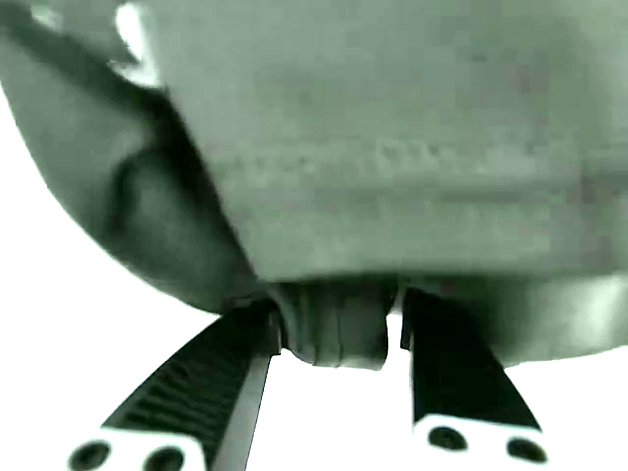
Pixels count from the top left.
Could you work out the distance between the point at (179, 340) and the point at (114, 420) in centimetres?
It comes to 5.2cm.
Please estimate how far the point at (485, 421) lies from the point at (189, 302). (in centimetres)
Close to 8.0cm.
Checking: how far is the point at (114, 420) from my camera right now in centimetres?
Depth: 8.0cm.
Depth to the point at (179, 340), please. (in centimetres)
13.1cm.
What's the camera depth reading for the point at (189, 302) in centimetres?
The camera is 12.3cm from the point at (189, 302).
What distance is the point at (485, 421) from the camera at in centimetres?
7.9cm from the camera.
